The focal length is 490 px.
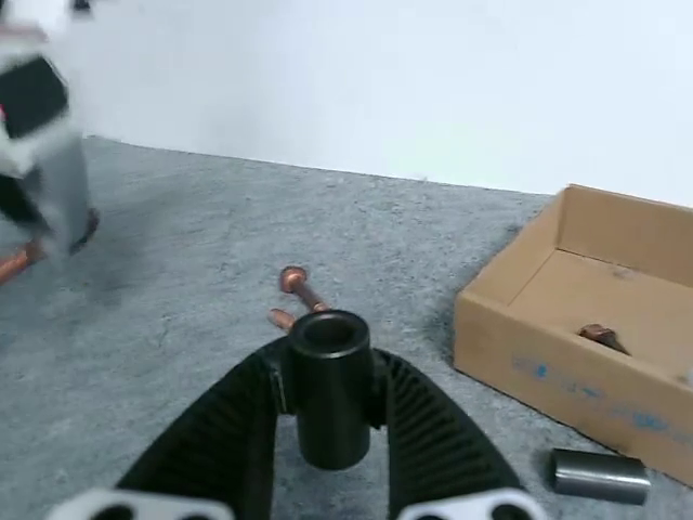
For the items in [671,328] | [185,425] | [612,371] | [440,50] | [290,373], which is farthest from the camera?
[440,50]

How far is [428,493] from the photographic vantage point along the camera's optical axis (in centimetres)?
8.0

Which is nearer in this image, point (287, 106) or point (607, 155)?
point (607, 155)

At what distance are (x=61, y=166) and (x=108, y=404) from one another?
0.132m

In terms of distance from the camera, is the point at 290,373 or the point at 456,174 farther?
the point at 456,174

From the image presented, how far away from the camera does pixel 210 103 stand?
54.6 cm

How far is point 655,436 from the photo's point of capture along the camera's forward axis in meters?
0.203

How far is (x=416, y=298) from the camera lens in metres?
0.326

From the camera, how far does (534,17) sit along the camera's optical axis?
1.221 ft

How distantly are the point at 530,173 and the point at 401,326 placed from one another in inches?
8.58

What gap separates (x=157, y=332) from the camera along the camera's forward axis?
0.318m

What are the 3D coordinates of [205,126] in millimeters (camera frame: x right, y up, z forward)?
(-178, 156, 568)

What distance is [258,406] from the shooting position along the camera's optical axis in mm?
101

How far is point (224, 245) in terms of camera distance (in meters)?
0.404

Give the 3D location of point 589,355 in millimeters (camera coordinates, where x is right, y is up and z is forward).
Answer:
(97, -40, 206)

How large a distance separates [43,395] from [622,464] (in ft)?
0.974

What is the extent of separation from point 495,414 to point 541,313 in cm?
8.5

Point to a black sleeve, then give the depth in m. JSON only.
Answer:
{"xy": [327, 391], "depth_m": 0.114}
